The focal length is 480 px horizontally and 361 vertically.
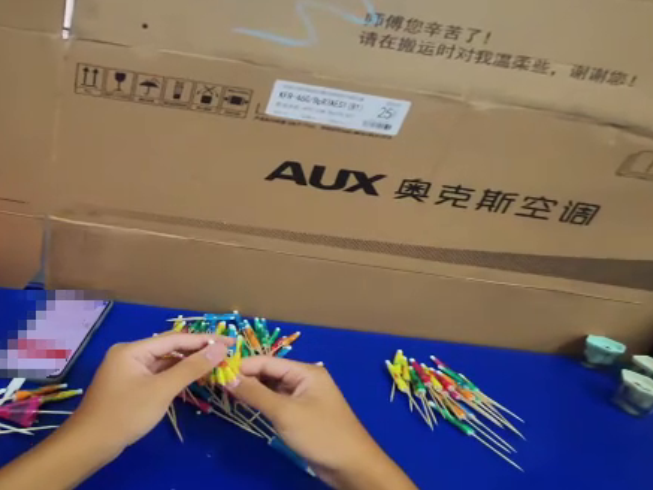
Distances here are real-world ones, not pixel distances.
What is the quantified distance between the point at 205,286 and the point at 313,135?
0.287m

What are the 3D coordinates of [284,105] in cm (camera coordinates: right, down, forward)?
(-4.4, -19.2, 47.7)

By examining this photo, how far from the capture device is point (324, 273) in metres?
0.612

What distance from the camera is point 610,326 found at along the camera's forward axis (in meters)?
0.751

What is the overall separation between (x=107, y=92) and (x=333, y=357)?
47.2 centimetres

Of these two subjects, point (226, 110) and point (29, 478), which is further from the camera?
point (226, 110)

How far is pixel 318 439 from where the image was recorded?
386 millimetres

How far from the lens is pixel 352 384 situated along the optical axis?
0.579m

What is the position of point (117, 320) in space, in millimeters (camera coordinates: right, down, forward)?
(-257, 122, 570)

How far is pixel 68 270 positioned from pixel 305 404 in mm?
368

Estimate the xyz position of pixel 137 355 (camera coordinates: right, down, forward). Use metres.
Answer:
(-0.151, 0.114, 0.377)

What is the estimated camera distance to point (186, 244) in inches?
22.11

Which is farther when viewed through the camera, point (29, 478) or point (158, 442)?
point (158, 442)

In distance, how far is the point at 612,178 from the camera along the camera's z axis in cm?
61.5

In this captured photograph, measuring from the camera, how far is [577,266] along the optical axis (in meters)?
0.678

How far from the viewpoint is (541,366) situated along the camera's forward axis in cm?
71.9

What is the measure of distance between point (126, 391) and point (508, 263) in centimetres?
48.1

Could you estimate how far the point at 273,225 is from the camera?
560mm

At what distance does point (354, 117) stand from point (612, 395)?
53.3cm

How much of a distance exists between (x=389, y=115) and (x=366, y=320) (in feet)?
1.123
